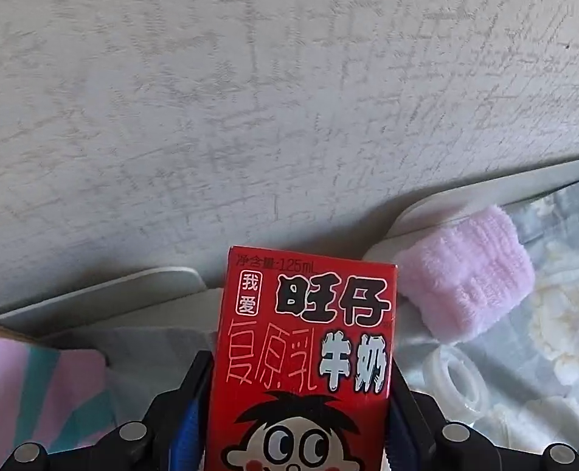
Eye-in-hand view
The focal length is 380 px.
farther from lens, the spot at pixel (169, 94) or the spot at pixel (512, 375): the spot at pixel (512, 375)
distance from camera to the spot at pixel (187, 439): 7.9 cm
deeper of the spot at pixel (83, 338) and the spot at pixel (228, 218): the spot at pixel (83, 338)
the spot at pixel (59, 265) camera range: 14.4 cm
